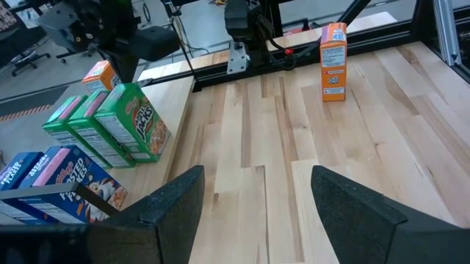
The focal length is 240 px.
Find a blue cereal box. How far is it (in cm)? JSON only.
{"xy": [67, 167], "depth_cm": 29.1}
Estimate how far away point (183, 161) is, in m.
0.465
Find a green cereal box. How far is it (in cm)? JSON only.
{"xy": [126, 114], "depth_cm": 35.5}
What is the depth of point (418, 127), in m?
0.376
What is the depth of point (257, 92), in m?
0.555
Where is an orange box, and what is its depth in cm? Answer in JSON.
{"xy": [333, 43], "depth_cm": 38.8}
